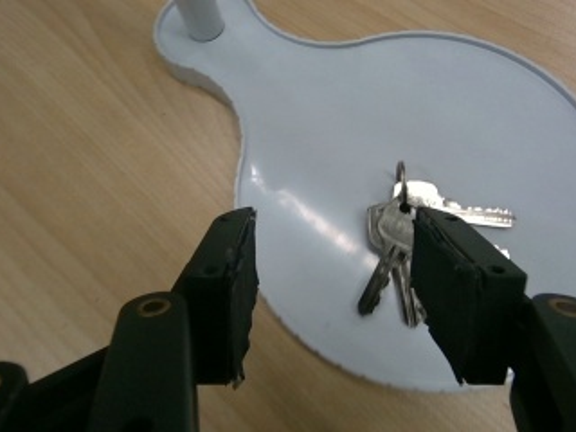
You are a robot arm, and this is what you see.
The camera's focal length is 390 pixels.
As seen in the photo, which lies farther from the camera: the point at 400,29 or the point at 504,189? Use a full sentence.
=> Comparing the point at 400,29 with the point at 504,189, the object at greater depth is the point at 400,29.
The point at 434,213 vs the point at 359,99: is the first one nearer the camera? Answer yes or no.
=> yes
Camera-to-point at 422,40 range? Use a full sentence.
=> The range from the camera to the point at 422,40 is 19 centimetres.
What's the distance to the point at 510,335 from the camera position? Use a full sentence.
=> The point at 510,335 lies at roughly 7 centimetres from the camera.
